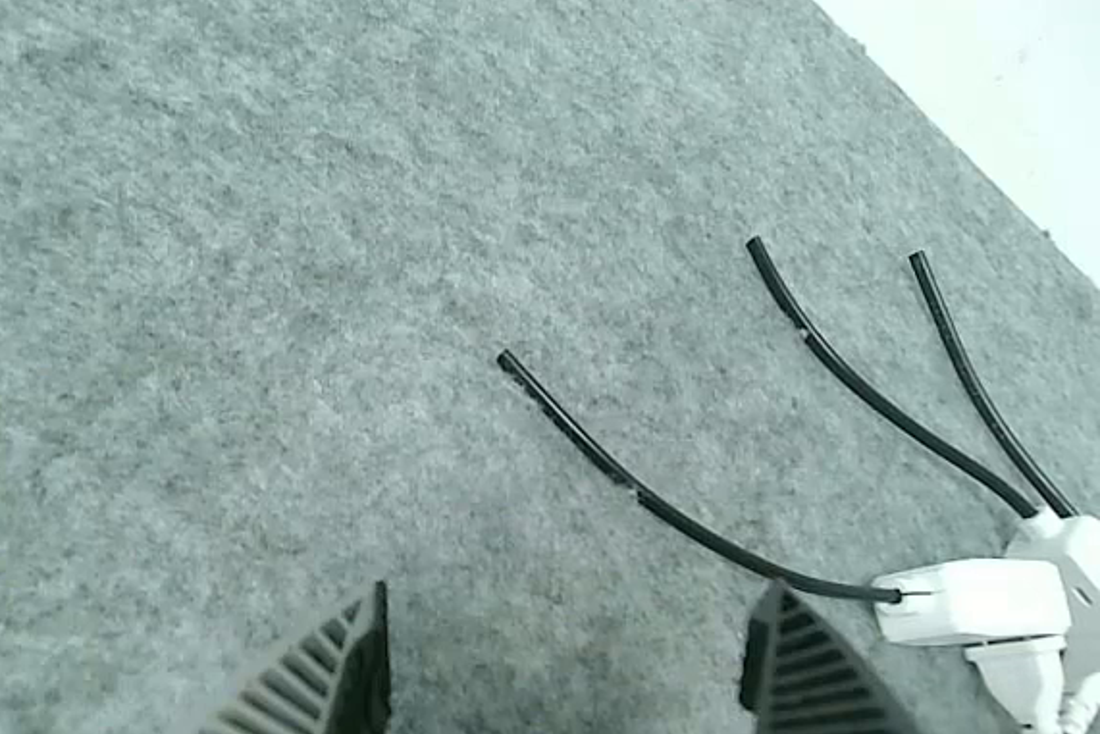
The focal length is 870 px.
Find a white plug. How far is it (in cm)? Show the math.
Location: (956, 602)
Edges: (968, 559), (975, 641)
Apparent size = √((975 − 968)² + (641 − 559)²) = 82 px
True size ≈ 2.2 cm
Distance from the camera = focal length × true size / apparent size = 870 × 2.2 / 82 = 23.3 cm
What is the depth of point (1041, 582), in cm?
24.5
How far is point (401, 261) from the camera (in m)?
0.217
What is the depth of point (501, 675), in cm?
18.8
